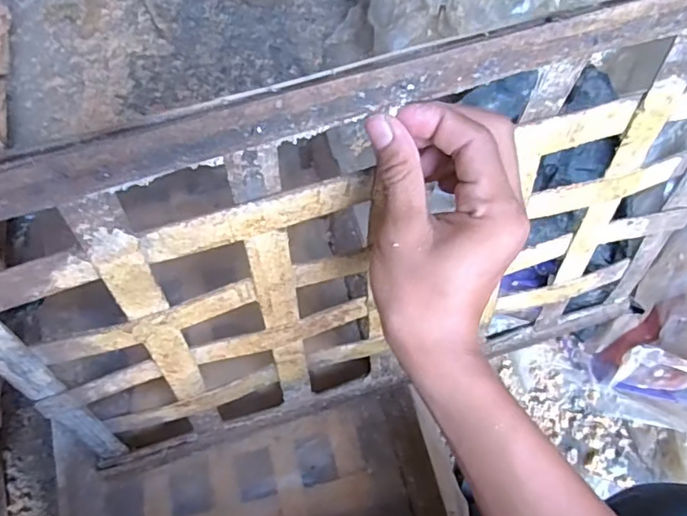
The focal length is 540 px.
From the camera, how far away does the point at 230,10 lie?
4.019ft

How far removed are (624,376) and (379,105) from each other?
695 millimetres

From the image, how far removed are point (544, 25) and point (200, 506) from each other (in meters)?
0.436

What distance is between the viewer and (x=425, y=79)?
0.263 m

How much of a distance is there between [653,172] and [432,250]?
225 millimetres

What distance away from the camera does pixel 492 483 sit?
255mm

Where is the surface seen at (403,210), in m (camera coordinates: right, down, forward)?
(0.028, -0.021, 0.265)

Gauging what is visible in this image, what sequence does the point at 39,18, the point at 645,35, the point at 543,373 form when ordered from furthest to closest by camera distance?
1. the point at 39,18
2. the point at 543,373
3. the point at 645,35

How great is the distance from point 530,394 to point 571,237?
17.53 inches

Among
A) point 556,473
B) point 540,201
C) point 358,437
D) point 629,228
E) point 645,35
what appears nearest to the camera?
point 556,473

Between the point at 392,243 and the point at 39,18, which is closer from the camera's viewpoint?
the point at 392,243

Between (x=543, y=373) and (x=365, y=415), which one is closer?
(x=365, y=415)

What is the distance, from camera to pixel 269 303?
0.367 metres

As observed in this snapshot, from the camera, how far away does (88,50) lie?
1.151 meters

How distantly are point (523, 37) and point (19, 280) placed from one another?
0.271 metres

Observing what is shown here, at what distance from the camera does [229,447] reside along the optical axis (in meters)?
0.480

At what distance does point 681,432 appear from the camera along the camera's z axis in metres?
0.752

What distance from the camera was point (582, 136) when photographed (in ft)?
1.149

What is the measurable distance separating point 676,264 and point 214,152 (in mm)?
765

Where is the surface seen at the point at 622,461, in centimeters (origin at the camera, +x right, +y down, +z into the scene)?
(38.5, 28.4, 74.0)

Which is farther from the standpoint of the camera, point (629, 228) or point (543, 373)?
point (543, 373)

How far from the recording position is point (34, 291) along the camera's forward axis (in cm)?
28.0

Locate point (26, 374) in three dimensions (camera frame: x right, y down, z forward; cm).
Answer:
(-20.2, 7.5, 32.9)
